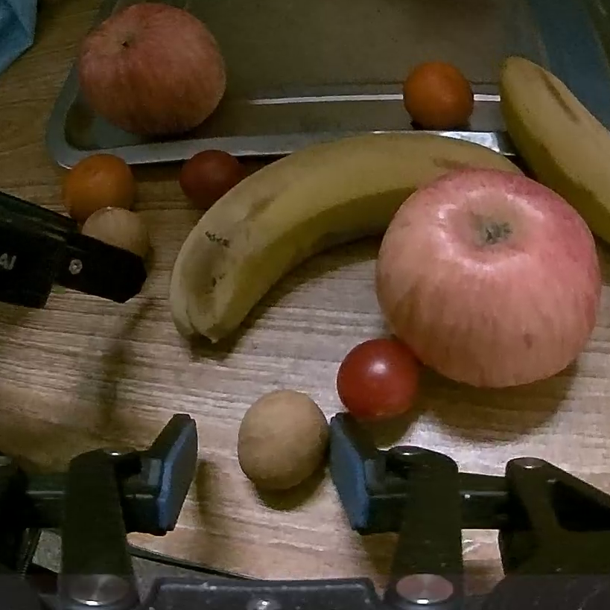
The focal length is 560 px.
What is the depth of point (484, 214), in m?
0.136
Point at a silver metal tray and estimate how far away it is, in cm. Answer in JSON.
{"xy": [320, 15], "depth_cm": 27.1}
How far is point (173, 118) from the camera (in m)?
0.233
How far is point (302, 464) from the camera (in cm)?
15.0
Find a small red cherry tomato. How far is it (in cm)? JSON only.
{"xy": [377, 375], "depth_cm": 15.4}
